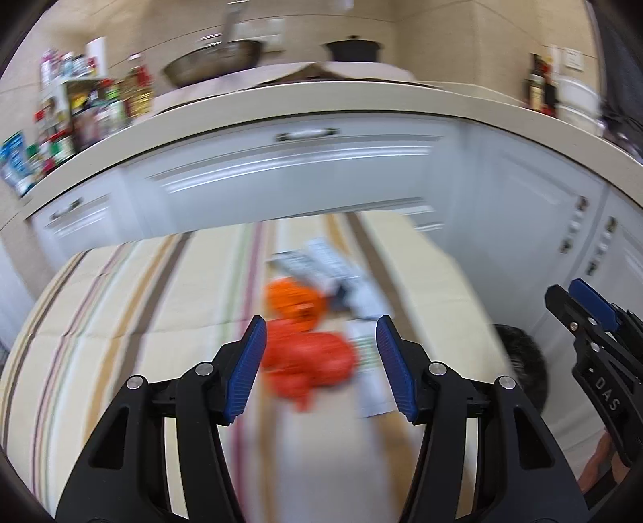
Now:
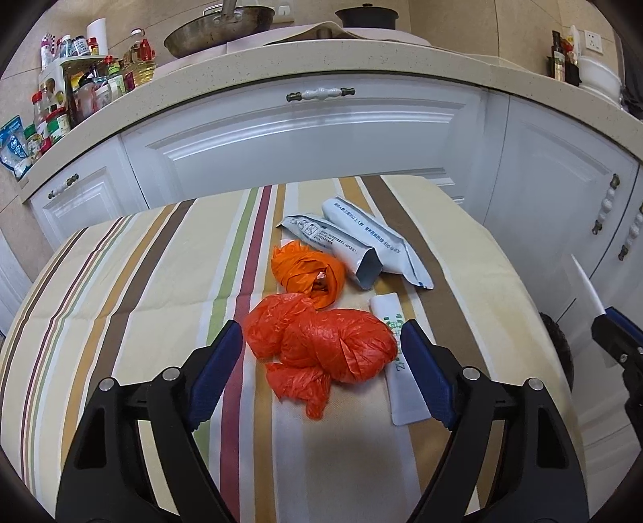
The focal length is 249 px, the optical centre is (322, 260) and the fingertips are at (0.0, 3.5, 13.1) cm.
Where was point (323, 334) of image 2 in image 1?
[309, 350]
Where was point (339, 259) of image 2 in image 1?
[321, 292]
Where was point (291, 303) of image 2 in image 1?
[283, 327]
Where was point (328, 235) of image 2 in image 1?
[312, 272]
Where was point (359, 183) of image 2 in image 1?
[339, 221]
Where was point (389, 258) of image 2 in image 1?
[359, 292]
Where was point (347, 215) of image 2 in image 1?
[327, 255]
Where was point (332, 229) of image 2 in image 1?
[315, 267]
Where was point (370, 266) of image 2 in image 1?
[345, 297]
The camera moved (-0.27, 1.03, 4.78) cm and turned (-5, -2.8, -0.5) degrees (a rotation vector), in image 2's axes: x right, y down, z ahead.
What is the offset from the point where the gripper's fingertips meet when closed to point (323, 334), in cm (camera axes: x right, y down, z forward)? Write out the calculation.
Same point in image 1: (309, 350)
Lens distortion: small
With the camera's turn undone = (309, 350) rotated by (5, 2.8, 0.5) degrees = (321, 326)
Parallax in y = 326 - 334 = -8 px, too small to triangulate
Depth by eye ≈ 11.5 cm
Right of the camera = (x - centre x) · depth / focal length = (323 - 322) · 11.5 / 249 = 0.0 cm
Down from the camera = (y - centre y) · depth / focal length = (334 - 260) · 11.5 / 249 = 3.4 cm
Offset = (right, down, depth) - fingertips = (0.0, 3.4, 11.5) - (0.0, 3.5, 13.1) = (0.0, -0.1, -1.6) cm
Between the fingers? yes
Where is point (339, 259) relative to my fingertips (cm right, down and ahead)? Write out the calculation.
Same point in image 1: (321, 292)
Lens distortion: too large to triangulate
Depth by eye ≈ 17.5 cm
Right of the camera = (x - centre x) · depth / focal length = (339 - 322) · 17.5 / 249 = 1.2 cm
Down from the camera = (y - centre y) · depth / focal length = (259 - 260) · 17.5 / 249 = -0.1 cm
Offset = (right, down, depth) - fingertips = (1.2, -0.1, 17.5) - (0.0, 3.5, 13.1) = (1.2, -3.6, 4.4) cm
Between the fingers? no
